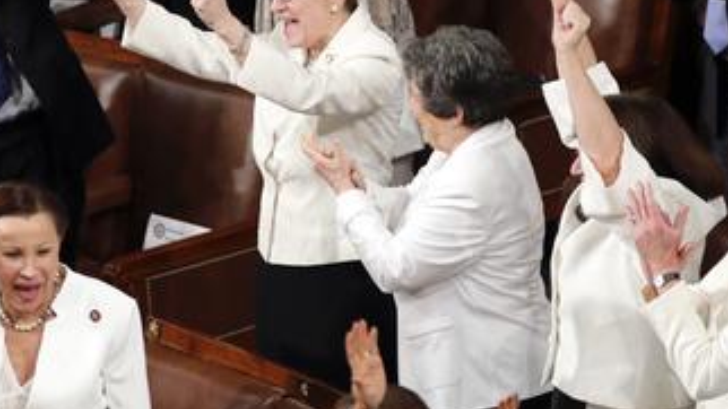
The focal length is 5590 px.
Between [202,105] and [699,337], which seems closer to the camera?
[699,337]

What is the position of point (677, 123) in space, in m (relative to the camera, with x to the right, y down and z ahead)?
(0.57, -0.15, 10.13)

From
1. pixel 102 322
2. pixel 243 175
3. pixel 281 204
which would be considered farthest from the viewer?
pixel 243 175

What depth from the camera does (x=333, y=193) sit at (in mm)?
10789

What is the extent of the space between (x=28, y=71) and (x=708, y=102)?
2437 mm

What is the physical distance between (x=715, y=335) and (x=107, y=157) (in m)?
4.64

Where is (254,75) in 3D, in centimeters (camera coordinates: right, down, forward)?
(-21, -24, 1044)

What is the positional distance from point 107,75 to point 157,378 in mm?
3023

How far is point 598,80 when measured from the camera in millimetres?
10906

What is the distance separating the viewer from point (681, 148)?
10.0 meters

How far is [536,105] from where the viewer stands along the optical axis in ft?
43.8

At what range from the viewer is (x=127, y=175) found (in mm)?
13702

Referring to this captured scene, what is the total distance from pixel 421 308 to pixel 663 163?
2.24ft

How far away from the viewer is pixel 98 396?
9.16m

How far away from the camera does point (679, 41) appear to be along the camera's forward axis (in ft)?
48.3

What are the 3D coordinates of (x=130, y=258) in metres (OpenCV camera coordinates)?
(-0.51, 0.12, 12.16)

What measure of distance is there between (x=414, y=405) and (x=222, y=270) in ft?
13.3

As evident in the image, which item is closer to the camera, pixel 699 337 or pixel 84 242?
pixel 699 337

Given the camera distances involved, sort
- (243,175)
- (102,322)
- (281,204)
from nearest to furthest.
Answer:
1. (102,322)
2. (281,204)
3. (243,175)

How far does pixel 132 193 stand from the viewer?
13.7 metres

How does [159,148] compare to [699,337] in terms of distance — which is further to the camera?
[159,148]

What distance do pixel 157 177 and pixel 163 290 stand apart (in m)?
1.41

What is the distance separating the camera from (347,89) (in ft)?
34.8
